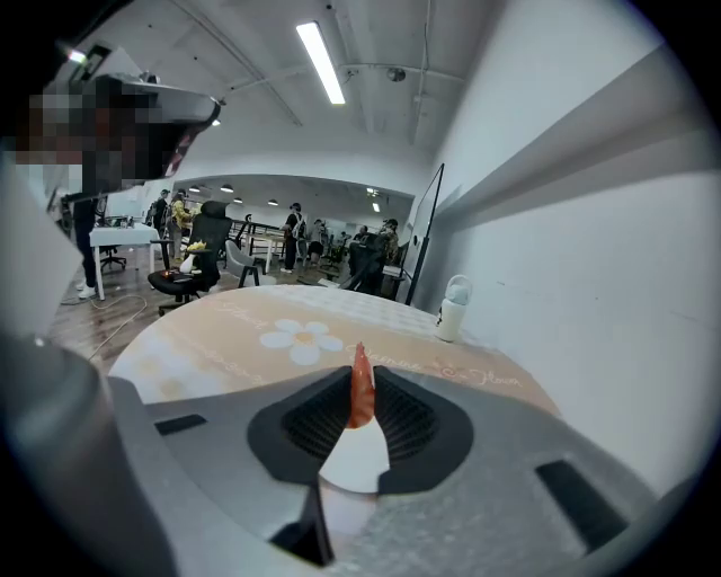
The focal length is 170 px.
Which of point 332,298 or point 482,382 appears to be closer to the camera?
point 482,382

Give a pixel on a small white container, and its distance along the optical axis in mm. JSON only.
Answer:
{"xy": [452, 307], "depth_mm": 504}

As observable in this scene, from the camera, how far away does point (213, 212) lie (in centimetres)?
120.4

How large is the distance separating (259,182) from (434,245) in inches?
221.11

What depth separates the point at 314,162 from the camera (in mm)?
2868

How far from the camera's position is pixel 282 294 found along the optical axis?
1.919 feet

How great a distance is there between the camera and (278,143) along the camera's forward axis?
2.90 meters

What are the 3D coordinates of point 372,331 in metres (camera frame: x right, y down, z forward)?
(0.029, 0.134, 0.485)

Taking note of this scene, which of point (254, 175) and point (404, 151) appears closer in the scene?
point (404, 151)

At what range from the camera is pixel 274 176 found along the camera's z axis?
10.206ft

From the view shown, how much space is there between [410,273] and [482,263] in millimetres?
630

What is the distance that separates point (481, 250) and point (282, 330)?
109.8 centimetres

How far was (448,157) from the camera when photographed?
142.3cm

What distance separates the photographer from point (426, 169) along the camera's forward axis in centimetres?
258.4

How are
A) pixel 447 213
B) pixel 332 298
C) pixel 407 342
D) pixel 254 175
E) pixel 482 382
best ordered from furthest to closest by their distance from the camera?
pixel 254 175 → pixel 447 213 → pixel 332 298 → pixel 407 342 → pixel 482 382

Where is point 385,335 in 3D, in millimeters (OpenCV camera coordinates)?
(68, 143, 480)

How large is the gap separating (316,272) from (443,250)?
340.9cm

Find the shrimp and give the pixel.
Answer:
[361,389]

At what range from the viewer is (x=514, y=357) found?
0.47m
